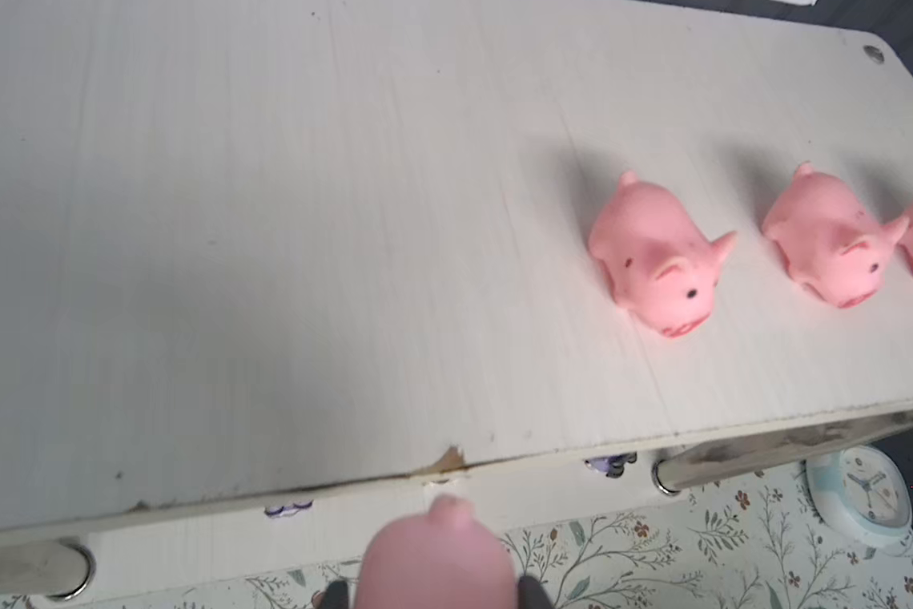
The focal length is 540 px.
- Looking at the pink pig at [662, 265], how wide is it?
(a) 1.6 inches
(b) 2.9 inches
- (a)
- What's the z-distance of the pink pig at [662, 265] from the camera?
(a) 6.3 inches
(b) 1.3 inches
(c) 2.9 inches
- (a)
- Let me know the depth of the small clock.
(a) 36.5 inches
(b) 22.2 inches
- (b)
